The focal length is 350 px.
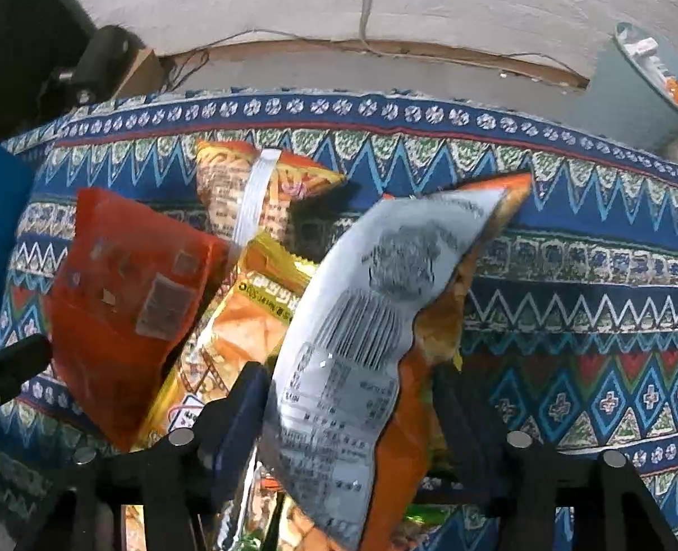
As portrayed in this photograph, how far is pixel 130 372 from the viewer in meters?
0.139

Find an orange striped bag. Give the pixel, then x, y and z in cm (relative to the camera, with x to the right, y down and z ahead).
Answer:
(252, 192), at (-3.8, -3.7, 14.6)

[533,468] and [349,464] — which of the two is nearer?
[533,468]

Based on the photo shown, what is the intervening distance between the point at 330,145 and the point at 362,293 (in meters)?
0.116

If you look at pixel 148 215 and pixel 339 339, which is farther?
pixel 148 215

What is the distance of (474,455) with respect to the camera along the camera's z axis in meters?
0.068

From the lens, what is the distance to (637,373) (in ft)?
0.489

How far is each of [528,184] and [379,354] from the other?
0.267ft

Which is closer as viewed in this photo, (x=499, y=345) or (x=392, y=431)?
(x=392, y=431)

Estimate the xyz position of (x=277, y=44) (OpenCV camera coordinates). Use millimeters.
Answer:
(-152, -560, 694)

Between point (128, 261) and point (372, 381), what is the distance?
11.3cm

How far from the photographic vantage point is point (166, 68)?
2.446 feet

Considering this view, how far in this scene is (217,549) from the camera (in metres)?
0.126

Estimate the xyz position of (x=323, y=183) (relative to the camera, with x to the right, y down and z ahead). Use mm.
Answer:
(-7, -43, 160)

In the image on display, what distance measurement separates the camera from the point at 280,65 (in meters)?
0.702

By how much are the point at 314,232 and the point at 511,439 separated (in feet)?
0.486

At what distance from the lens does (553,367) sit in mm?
163

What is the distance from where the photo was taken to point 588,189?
166mm
